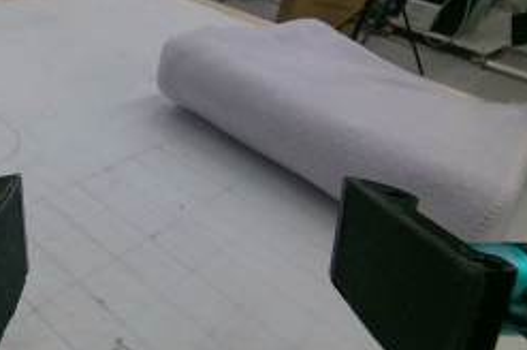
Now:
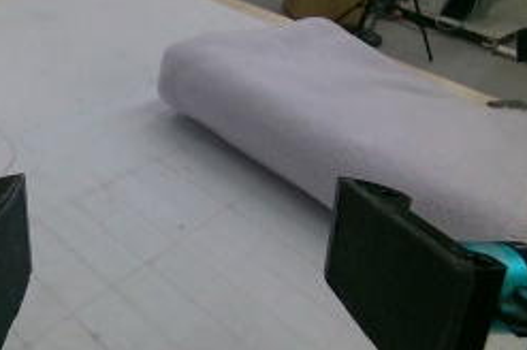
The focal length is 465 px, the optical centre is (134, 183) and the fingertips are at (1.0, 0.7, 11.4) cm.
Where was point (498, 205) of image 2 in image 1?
[483, 179]
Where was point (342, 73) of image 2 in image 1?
[334, 68]
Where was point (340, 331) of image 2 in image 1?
[336, 300]
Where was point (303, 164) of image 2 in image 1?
[297, 146]
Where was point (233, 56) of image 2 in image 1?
[229, 48]
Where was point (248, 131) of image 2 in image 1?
[245, 118]
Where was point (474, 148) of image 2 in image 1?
[461, 132]
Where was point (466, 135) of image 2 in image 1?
[453, 122]
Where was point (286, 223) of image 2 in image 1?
[283, 204]
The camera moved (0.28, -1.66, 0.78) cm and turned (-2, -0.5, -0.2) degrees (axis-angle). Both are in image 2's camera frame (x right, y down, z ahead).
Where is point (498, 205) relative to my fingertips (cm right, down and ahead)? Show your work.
Same point in image 1: (483, 179)
Lens distortion: small
With the camera's turn undone = (483, 179) rotated by (2, 0.5, 0.2) degrees = (490, 164)
Shift in y = 164 − 205 = -41 px
Pixels from centre = 164 − 183 = -19 px
Depth = (focal length × move down − pixels from centre × move ahead) ÷ shift = (465 × (-1.66) − (-19) × 0.78) ÷ (-41) = (-771.9 − (-14.82)) ÷ (-41) = -757.08 ÷ (-41) = 18.5 cm
Right of the camera = (x − centre x) × depth ÷ focal length = (498 − 134) × 18.5 ÷ 465 = 14.5 cm
Down from the camera = (y − centre y) × depth ÷ focal length = (205 − 183) × 18.5 ÷ 465 = 0.9 cm
From the fingertips = (right, down, depth) − fingertips = (14.5, 0.9, 18.5) − (1.0, 0.7, 11.4) = (13.5, 0.2, 7.1) cm
Between the fingers? no
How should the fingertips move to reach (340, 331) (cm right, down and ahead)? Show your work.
Same point in image 1: (336, 300)
Lens distortion: small
With the camera's turn undone = (336, 300) rotated by (2, 0.5, 0.2) degrees = (339, 284)
Shift in y = 284 − 331 = -47 px
Pixels from centre = 284 − 183 = 101 px
Depth = (focal length × move down − pixels from centre × move ahead) ÷ shift = (465 × (-1.66) − 101 × 0.78) ÷ (-47) = (-771.9 − 78.78) ÷ (-47) = -850.68 ÷ (-47) = 18.1 cm
Right of the camera = (x − centre x) × depth ÷ focal length = (340 − 134) × 18.1 ÷ 465 = 8.0 cm
Down from the camera = (y − centre y) × depth ÷ focal length = (331 − 183) × 18.1 ÷ 465 = 5.8 cm
From the fingertips = (right, down, depth) − fingertips = (8.0, 5.8, 18.1) − (1.0, 0.7, 11.4) = (7.0, 5.1, 6.7) cm
Between the fingers? no
